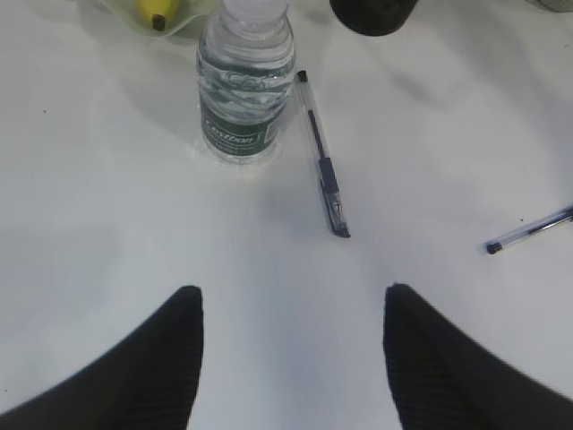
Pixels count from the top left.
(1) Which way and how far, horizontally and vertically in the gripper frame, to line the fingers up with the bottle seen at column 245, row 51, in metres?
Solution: 0.025 metres left, then 0.063 metres up.
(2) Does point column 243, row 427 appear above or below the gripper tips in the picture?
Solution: Below.
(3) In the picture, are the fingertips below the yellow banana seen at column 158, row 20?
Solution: Yes.
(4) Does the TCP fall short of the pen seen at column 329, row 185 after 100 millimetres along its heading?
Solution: Yes.
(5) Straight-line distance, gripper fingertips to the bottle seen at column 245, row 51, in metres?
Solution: 0.161 metres.
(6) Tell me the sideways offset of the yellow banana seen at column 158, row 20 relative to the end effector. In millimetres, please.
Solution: 100 millimetres left.
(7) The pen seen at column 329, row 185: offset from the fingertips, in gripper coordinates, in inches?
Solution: 1.2 inches right, then 1.7 inches down, then 9.3 inches forward.
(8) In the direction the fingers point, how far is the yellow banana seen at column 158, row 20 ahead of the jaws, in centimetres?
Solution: 25.4 centimetres.
